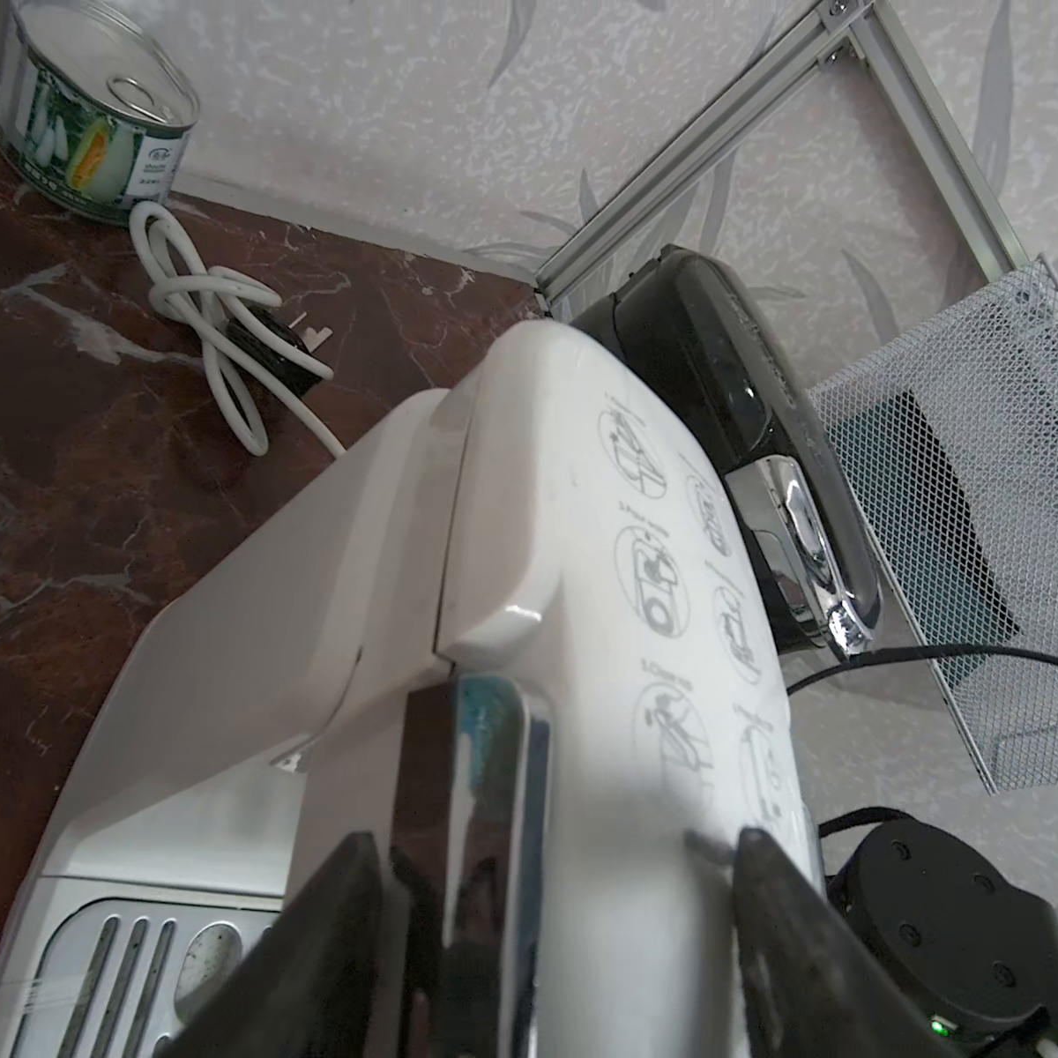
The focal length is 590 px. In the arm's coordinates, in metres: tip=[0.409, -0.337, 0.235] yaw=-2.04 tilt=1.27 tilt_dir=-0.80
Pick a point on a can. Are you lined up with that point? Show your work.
Can: pixel (98, 111)
Going straight down, the gripper lands at: (556, 861)
Error right in the picture: about -0.147 m
Error up in the picture: about 0.291 m
Picture right, in the arm's axes = (cos(yaw), sin(yaw)) = (cos(-2.04), sin(-2.04)) = (-0.452, -0.892)
Picture up, in the arm's axes = (-sin(yaw), cos(yaw)) = (0.892, -0.452)
Move = error right * picture right + error up * picture up = -0.147 * (-0.452, -0.892) + 0.291 * (0.892, -0.452) = (0.326, 0.000) m
Target = tip + move = (0.409, -0.337) + (0.326, 0.000) = (0.735, -0.337) m
Distance to move = sqrt(0.326^2 + 0.000^2) = 0.326 m
Lined up (within 0.02 m)? 0.326 >= 0.02, so no
